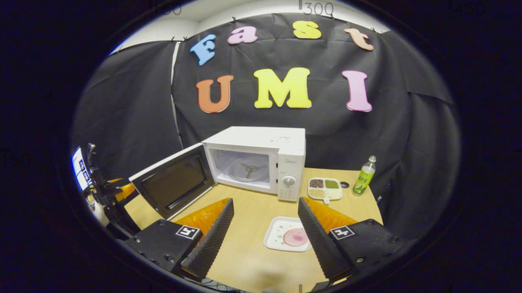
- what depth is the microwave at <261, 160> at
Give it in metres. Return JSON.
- {"result_m": 0.681}
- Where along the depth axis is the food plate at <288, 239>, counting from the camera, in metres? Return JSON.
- {"result_m": 0.309}
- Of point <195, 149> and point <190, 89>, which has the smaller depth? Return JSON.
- {"result": "point <195, 149>"}
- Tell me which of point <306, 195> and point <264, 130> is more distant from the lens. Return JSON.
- {"result": "point <264, 130>"}
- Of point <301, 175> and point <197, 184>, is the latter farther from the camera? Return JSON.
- {"result": true}
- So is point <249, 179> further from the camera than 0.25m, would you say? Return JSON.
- {"result": true}
